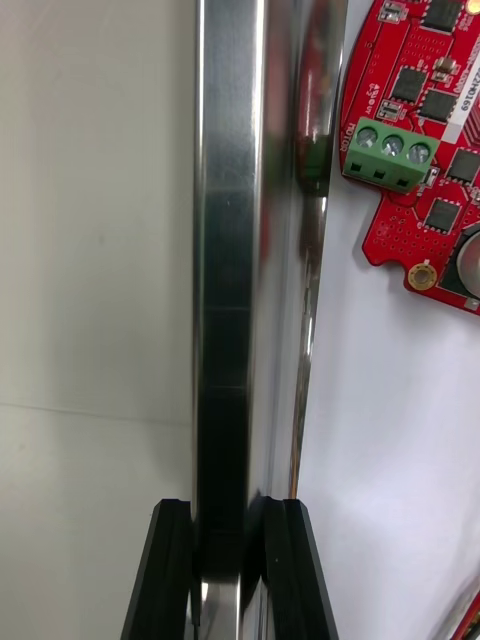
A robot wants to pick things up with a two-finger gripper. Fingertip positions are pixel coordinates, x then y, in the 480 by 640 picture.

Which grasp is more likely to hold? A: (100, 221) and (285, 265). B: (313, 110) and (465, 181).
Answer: B

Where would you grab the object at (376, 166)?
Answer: [[355, 230], [419, 70]]

